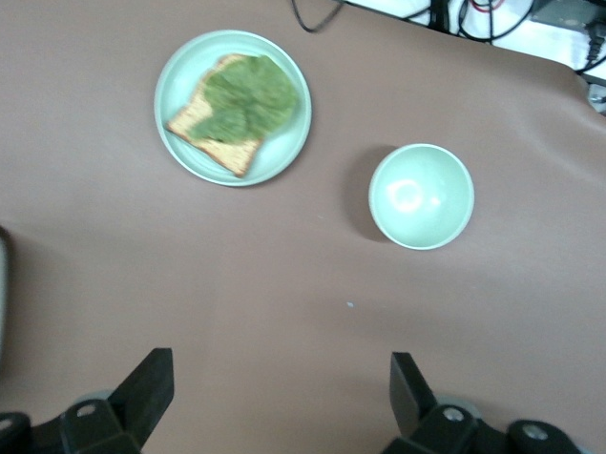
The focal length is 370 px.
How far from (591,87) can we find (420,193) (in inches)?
11.66

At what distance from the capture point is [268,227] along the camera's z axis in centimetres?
51.7

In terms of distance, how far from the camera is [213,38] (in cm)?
48.5

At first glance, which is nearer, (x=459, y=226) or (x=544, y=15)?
(x=459, y=226)

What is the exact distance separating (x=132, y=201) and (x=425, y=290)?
43.1cm

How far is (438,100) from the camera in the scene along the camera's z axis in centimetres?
52.0

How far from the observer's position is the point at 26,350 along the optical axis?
20.01 inches

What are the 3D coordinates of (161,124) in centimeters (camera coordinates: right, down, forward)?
(-18.2, -13.2, 47.9)

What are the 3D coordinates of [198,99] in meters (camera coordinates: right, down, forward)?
(-0.136, -0.165, 0.482)

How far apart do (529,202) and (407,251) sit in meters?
0.195

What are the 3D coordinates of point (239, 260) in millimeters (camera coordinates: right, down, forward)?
(-89, 47, 518)

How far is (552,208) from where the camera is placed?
53.7cm

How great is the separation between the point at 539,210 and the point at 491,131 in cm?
13.8

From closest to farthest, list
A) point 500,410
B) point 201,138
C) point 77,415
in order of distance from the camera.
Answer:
point 77,415, point 201,138, point 500,410

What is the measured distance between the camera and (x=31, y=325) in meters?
0.507

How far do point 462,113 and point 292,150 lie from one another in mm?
248

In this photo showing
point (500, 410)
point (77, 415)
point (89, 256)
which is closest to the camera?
point (77, 415)

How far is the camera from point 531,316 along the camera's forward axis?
1.786 ft

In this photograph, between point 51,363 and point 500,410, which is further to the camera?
point 500,410

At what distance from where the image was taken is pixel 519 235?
537 millimetres

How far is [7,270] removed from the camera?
499 mm

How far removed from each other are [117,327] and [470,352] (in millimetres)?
510
